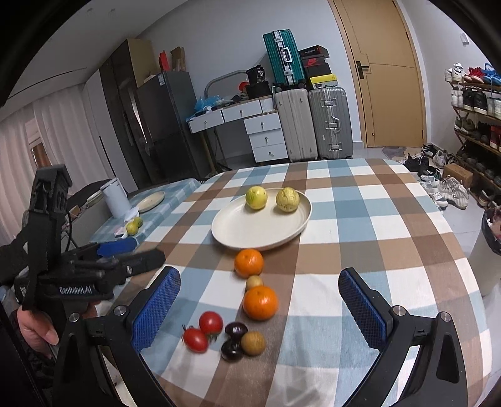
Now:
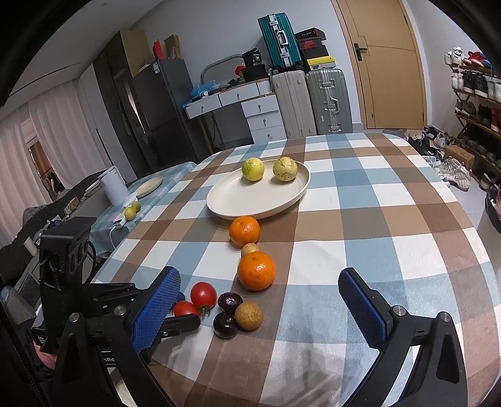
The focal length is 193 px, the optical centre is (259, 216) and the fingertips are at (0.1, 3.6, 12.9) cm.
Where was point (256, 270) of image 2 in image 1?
[261, 303]
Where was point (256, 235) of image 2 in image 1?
[260, 268]
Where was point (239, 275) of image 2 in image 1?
[244, 306]
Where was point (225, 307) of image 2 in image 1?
[232, 335]
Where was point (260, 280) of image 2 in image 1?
[264, 312]
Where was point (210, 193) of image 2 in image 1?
[214, 220]
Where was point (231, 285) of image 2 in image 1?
[236, 313]
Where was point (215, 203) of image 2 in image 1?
[219, 233]
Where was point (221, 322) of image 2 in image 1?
[228, 349]
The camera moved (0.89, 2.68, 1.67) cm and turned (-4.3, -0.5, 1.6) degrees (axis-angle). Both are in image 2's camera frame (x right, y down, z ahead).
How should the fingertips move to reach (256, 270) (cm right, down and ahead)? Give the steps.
Same point in image 1: (261, 303)
Lens distortion: too large to triangulate
Estimated depth ≈ 18.3 cm
Right of the camera = (x - centre x) * depth / focal length = (256 - 259) * 18.3 / 193 = -0.3 cm
Down from the camera = (y - centre y) * depth / focal length = (270 - 216) * 18.3 / 193 = 5.1 cm
Offset = (right, down, depth) - fingertips = (-0.3, 5.1, 18.3) - (0.1, 3.6, 12.9) = (-0.4, 1.5, 5.4) cm
Is that point where the fingertips would close? no
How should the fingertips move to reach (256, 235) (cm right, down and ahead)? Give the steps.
Same point in image 1: (260, 268)
Lens distortion: small
Corrected for the turn = (260, 268) rotated by (4.3, 0.5, -1.6) degrees = (263, 253)
Shift in y = 253 - 235 = 18 px
Pixels from centre = 253 - 216 = 37 px
Depth = (focal length * move down - pixels from centre * move ahead) / shift = (193 * 2.68 - 37 * 1.67) / 18 = (517.24 - 61.79) / 18 = 455.45 / 18 = 25.3 cm
Right of the camera = (x - centre x) * depth / focal length = (256 - 259) * 25.3 / 193 = -0.4 cm
Down from the camera = (y - centre y) * depth / focal length = (235 - 216) * 25.3 / 193 = 2.5 cm
Offset = (right, down, depth) - fingertips = (-0.4, 2.5, 25.3) - (0.1, 3.6, 12.9) = (-0.5, -1.1, 12.4) cm
Is that point where the fingertips would close? no
